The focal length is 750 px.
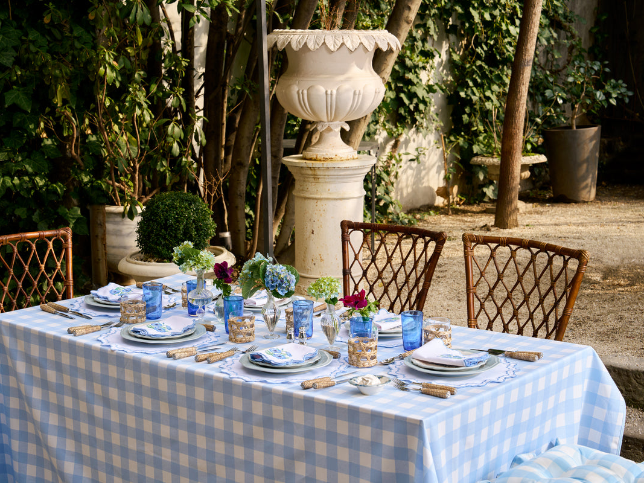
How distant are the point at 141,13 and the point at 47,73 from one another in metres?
0.66

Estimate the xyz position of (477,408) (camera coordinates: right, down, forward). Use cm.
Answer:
(34, 37, 165)

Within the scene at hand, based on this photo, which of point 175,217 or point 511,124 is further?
point 511,124

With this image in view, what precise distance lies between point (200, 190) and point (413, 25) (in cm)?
354

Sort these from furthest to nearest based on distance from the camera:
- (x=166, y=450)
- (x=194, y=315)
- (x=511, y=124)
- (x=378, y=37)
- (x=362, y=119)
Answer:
(x=511, y=124) > (x=362, y=119) > (x=378, y=37) > (x=194, y=315) > (x=166, y=450)

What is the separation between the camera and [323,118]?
3.91 meters

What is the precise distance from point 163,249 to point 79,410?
200 cm

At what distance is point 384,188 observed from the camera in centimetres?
730

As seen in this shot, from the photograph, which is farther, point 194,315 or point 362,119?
point 362,119

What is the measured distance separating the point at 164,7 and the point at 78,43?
2.78ft

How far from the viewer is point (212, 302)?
2.51 m

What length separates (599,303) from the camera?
15.8ft

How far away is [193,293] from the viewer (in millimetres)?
2337

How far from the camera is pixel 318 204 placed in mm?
3908

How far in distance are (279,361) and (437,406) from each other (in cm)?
42

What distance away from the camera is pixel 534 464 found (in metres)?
1.71

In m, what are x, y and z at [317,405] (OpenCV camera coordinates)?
(-0.01, 0.36, 1.64)

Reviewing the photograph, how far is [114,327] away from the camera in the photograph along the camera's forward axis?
2.21 m

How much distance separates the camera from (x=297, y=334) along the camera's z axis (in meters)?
2.07

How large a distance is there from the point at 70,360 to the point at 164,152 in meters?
2.92

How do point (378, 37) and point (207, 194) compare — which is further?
point (207, 194)

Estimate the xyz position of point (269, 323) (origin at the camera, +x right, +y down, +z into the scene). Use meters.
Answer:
(-0.15, 0.24, 2.14)

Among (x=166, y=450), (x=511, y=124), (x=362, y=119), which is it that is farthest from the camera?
(x=511, y=124)
